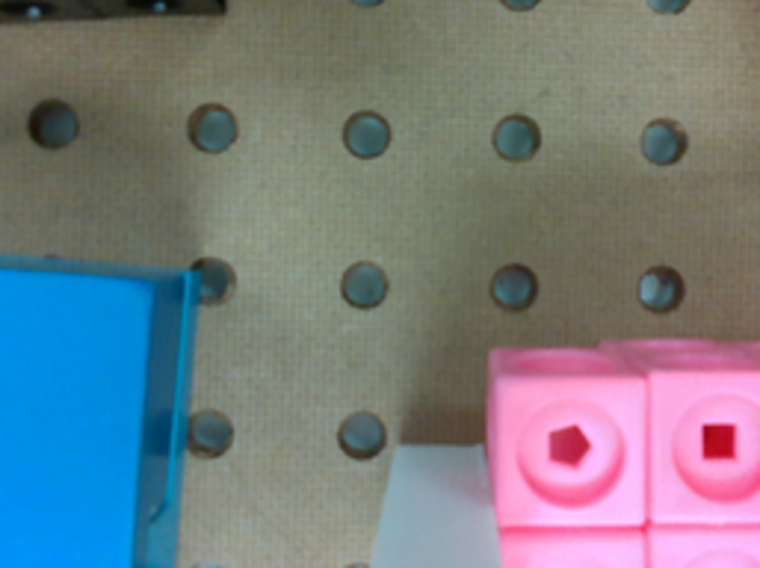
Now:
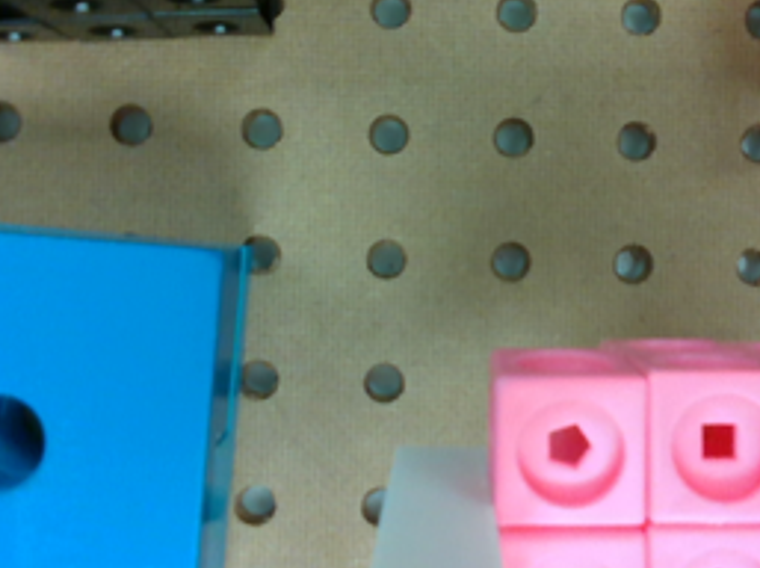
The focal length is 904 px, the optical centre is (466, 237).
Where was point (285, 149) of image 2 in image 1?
[241, 152]
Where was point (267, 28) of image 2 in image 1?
[218, 5]
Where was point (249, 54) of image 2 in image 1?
[197, 38]
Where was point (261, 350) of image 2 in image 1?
[212, 397]
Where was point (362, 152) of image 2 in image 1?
[334, 156]
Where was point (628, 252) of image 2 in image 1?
[654, 275]
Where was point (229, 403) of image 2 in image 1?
[170, 462]
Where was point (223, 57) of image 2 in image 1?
[164, 42]
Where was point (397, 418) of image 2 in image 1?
[378, 479]
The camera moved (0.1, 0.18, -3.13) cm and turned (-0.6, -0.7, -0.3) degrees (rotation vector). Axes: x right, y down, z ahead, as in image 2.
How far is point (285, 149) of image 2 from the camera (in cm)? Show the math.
Match in image 1: (241, 152)
Lens distortion: small
Without the rotation = (241, 152) rotated by (0.6, 0.7, 0.3) degrees = (253, 142)
Parallax in x = 253 - 285 = -32 px
Pixels from centre = 253 - 466 = -213 px
Depth = (focal length · move right - pixels from centre · move ahead) / parallax = (904 · 0.1 - (-213) · (-3.13)) / (-32) = (90.4 - 666.69) / (-32) = -576.29 / (-32) = 18.0 cm
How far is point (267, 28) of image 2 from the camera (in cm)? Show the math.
Match in image 1: (218, 5)
Lens distortion: small
Without the rotation = (218, 5) rotated by (0.6, 0.7, 0.3) degrees = (230, -6)
Parallax in x = 230 - 267 = -37 px
Pixels from centre = 230 - 466 = -236 px
Depth = (focal length · move right - pixels from centre · move ahead) / parallax = (904 · 0.1 - (-236) · (-3.13)) / (-37) = (90.4 - 738.68) / (-37) = -648.28 / (-37) = 17.5 cm
